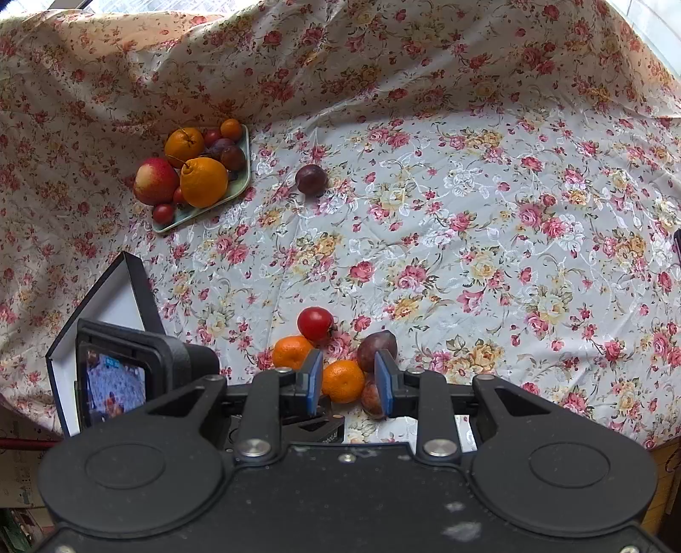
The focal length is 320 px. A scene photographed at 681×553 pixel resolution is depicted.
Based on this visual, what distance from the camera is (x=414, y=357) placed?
0.289 meters

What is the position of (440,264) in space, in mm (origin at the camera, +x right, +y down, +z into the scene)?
(90, -15, 309)

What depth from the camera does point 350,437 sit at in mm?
268

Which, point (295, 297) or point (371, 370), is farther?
point (295, 297)

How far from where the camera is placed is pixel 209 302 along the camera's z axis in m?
0.362

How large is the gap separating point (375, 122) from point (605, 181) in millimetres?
313

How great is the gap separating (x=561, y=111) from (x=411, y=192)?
0.872 ft

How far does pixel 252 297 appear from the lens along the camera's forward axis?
0.350 metres

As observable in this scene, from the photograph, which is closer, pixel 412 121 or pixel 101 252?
pixel 412 121

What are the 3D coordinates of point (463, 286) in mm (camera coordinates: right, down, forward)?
(111, 7, 297)

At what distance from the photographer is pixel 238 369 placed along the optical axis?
327 mm

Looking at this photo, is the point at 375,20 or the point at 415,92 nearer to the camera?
the point at 375,20

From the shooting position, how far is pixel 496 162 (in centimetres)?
32.8

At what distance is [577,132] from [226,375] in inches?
21.40

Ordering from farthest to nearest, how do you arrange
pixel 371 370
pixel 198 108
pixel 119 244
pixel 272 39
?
pixel 119 244 → pixel 198 108 → pixel 272 39 → pixel 371 370

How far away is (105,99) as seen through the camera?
0.334 meters

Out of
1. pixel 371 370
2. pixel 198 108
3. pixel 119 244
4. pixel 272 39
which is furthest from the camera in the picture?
pixel 119 244

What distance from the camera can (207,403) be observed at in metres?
0.072

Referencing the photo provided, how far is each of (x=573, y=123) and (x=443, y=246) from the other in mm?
282

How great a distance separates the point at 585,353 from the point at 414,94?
36.6 cm

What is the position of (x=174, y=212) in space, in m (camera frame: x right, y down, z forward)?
(-0.269, -0.102, 0.426)

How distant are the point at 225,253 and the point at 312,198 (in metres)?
0.128

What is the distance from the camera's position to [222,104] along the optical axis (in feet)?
1.310
